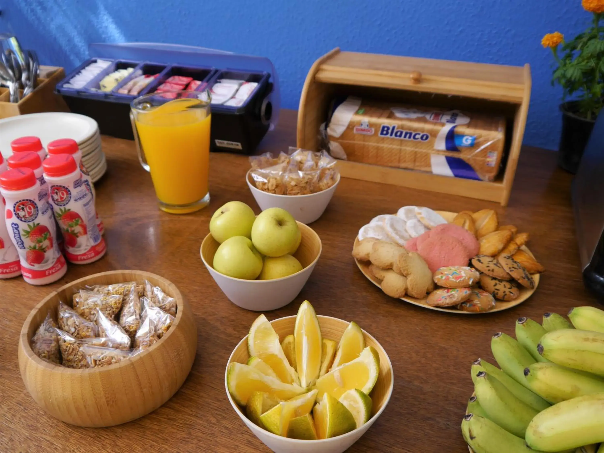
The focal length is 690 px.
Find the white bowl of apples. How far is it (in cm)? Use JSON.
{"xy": [259, 255], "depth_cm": 91.0}
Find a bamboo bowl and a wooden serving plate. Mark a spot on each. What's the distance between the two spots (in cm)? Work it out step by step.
Bamboo bowl: at (115, 379), depth: about 74.2 cm
Wooden serving plate: at (455, 310), depth: about 90.3 cm
Offset in the image plane: about 40.4 cm
Depth offset = 90.3 - 74.2 = 16.1 cm
Distance = sqrt(offset in the image plane^2 + depth offset^2) = sqrt(40.4^2 + 16.1^2) = 43.5 cm
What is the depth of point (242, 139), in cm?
130.6
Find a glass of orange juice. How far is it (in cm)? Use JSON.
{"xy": [175, 147], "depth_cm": 108.5}
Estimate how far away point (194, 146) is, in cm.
110.2
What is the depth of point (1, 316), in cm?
92.8
